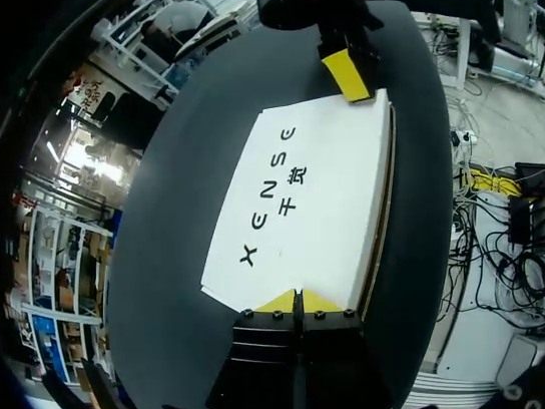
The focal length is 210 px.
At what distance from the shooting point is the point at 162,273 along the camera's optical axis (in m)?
0.309

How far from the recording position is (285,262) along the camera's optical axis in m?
0.130

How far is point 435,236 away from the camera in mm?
133

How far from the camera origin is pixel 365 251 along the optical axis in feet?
0.346

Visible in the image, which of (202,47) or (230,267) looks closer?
(230,267)

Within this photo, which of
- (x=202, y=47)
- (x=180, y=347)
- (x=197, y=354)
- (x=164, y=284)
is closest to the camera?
(x=197, y=354)

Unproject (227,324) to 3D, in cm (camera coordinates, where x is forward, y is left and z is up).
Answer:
(21.0, 5.5, -13.5)

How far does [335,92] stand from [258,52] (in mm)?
300

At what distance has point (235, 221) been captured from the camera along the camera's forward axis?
0.171 meters

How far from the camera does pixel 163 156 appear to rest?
0.451 m

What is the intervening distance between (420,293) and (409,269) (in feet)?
0.075

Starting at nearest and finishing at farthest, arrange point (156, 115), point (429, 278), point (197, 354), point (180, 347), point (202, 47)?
point (429, 278), point (197, 354), point (180, 347), point (202, 47), point (156, 115)

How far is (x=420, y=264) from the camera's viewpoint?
5.26 inches

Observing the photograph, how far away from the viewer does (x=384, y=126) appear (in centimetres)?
12.7

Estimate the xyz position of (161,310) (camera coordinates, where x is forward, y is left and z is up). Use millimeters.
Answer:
(285, 191, -170)

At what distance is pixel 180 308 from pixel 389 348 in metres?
0.270

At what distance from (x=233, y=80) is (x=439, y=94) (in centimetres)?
39.5

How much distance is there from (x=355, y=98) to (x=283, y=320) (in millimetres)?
165

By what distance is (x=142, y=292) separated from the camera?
33.5 cm

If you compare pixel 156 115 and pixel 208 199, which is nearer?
pixel 208 199

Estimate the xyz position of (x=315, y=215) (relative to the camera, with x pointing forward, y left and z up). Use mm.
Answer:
(130, -26, -7)

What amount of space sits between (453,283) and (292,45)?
95.4 centimetres

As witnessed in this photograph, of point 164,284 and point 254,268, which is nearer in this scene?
point 254,268
